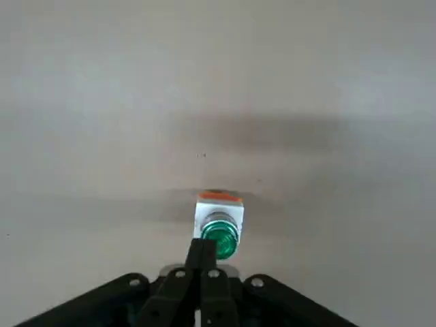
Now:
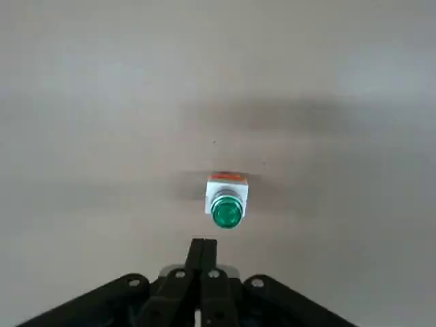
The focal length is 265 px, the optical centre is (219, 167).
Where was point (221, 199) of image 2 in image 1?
[213, 225]
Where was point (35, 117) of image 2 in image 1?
out of view
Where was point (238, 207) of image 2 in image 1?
[232, 233]
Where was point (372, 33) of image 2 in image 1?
[374, 43]
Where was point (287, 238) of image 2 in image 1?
[285, 263]
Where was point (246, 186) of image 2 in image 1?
[241, 208]
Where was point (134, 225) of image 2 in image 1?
[113, 250]
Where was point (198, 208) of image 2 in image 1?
[186, 230]
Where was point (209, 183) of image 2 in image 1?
[199, 204]
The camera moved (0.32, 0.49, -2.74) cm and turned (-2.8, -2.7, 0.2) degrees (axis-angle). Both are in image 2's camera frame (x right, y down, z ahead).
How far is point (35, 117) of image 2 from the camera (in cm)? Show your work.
In image 1: out of view, so can't triangulate
Depth ~ 26.3 cm
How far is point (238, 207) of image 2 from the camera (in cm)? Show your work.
In image 1: (232, 233)
Lens distortion: small
With the camera's turn undone = (232, 233) rotated by (2.8, 2.7, -0.2) degrees = (245, 220)
Disparity in y = 220 - 207 = 13 px
Pixels from centre = 220 - 167 = 53 px
Depth = (focal length * move down - pixels from centre * move ahead) / disparity = (265 * 0.49 - 53 * (-2.74)) / 13 = (129.85 - (-145.22)) / 13 = 275.07 / 13 = 21.2 cm
